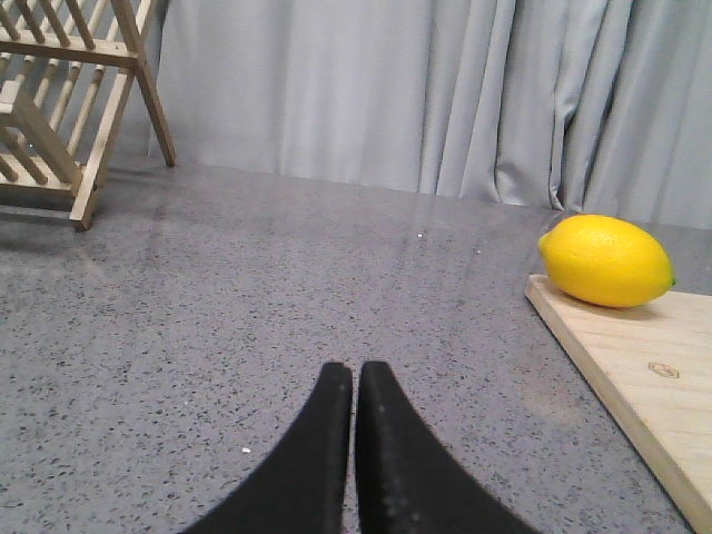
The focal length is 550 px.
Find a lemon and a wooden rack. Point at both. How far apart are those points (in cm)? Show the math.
Lemon: at (609, 260), depth ≈ 37.4 cm
Wooden rack: at (61, 94), depth ≈ 52.2 cm
Difference in the image plane ≈ 47.4 cm
Depth difference = 52.2 - 37.4 = 14.8 cm
Distance = sqrt(difference in the image plane^2 + depth difference^2) = sqrt(47.4^2 + 14.8^2) = 49.7 cm
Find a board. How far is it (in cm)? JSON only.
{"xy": [634, 367], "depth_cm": 31.9}
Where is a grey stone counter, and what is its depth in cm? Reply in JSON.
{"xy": [279, 300], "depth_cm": 38.3}
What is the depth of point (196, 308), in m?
0.356
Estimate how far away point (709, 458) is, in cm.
24.4
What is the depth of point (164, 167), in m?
0.708
